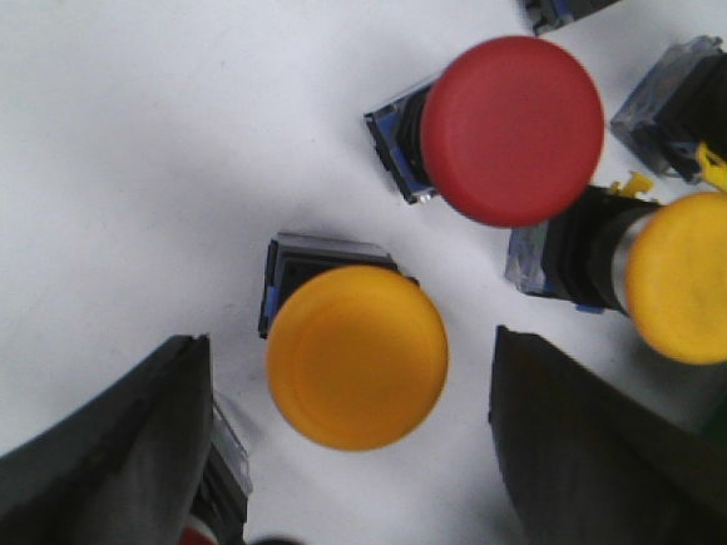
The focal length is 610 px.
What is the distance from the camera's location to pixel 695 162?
7.23 inches

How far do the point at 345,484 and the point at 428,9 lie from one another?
15.8cm

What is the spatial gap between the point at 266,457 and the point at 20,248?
0.331ft

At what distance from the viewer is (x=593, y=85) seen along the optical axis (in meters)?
0.125

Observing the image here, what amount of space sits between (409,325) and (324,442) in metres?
0.030

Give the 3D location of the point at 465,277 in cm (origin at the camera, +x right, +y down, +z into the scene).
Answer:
(3.5, 0.2, 20.9)

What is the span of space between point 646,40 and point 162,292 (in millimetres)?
178

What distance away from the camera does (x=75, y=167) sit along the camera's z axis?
181 mm

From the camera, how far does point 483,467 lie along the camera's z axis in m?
0.223

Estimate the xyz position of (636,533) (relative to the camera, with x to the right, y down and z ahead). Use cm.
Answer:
(3.2, 3.0, 7.5)

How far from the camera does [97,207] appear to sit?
184 mm

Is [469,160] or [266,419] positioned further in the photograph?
[266,419]

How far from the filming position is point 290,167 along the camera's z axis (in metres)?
0.191

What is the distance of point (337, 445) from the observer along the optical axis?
13.0 centimetres

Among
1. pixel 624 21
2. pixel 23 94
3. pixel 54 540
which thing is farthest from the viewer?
pixel 624 21

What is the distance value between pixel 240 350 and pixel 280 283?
0.159 feet

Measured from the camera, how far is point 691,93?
0.177 m

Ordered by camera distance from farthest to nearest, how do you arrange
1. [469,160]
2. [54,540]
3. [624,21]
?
1. [624,21]
2. [469,160]
3. [54,540]

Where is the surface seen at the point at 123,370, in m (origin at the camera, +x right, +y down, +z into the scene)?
(-0.076, 0.031, 0.195)

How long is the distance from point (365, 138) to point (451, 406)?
97 millimetres

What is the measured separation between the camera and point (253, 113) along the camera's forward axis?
0.186m

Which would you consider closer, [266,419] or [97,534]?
[97,534]

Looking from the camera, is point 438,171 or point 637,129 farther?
point 637,129
